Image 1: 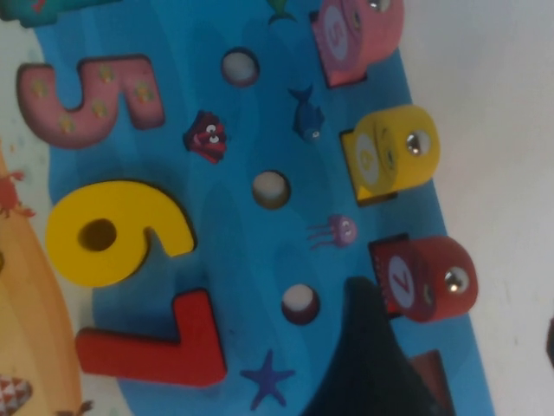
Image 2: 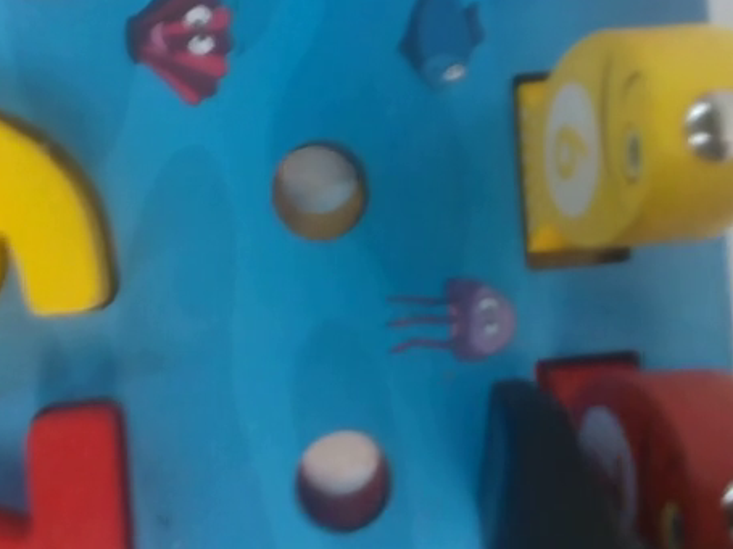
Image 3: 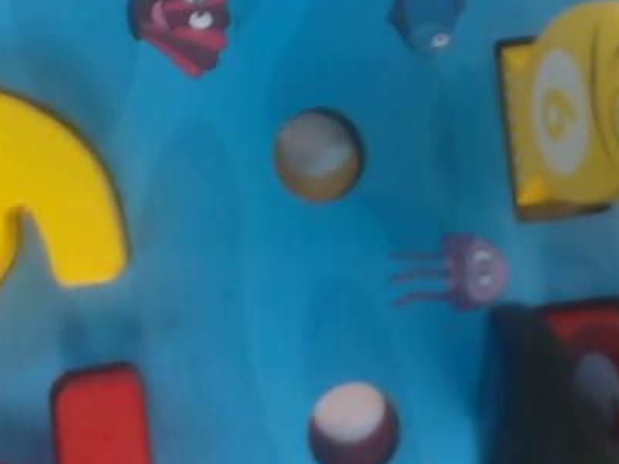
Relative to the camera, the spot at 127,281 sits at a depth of 114 millimeters.
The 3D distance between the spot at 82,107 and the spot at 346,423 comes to 51 millimeters.
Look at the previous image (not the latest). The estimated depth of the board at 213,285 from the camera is 135 millimeters.
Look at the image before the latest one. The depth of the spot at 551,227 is 138 millimeters.
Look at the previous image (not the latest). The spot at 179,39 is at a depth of 135 millimeters.
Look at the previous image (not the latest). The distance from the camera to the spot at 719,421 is 110 millimeters.
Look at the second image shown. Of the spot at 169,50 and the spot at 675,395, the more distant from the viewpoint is the spot at 169,50.
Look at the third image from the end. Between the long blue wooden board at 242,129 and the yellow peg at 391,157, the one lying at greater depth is the long blue wooden board.
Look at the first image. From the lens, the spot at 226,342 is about 161 millimeters away.
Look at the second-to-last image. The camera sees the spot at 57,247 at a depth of 126 millimeters.
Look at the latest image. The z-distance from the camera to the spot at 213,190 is 115 millimeters.
